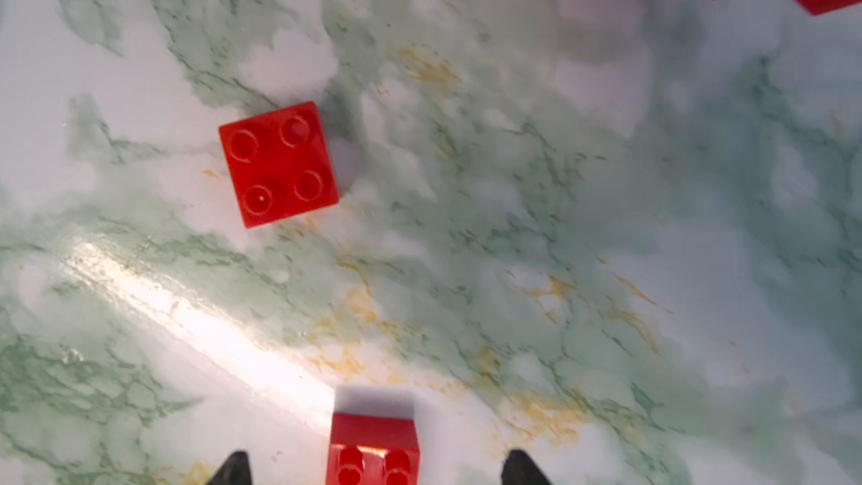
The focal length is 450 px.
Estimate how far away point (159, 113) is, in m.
0.162
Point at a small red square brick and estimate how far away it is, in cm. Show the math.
Pixel: (275, 147)
Edges: (231, 178), (327, 152)
Size in pixels = sqrt((327 - 231)^2 + (178 - 152)^2) = 99 px
Actual size: about 3.2 cm
Distance = focal length * actual size / size in pixels = 450 * 3.2 / 99 = 14.5 cm
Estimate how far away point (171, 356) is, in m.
0.170
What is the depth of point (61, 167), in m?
0.162
